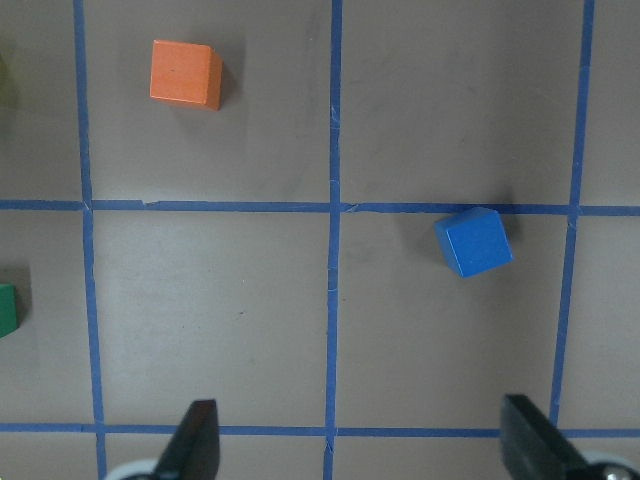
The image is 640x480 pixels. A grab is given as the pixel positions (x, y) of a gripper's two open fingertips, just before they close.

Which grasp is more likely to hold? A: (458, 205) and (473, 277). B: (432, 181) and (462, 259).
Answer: A

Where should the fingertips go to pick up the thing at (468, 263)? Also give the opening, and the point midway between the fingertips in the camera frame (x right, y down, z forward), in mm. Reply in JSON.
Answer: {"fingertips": [[434, 253], [505, 226]], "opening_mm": 71, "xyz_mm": [139, 0, 440]}

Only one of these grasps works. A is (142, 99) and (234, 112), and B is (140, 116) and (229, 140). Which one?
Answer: A

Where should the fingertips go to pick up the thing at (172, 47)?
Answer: [[164, 36], [222, 118]]

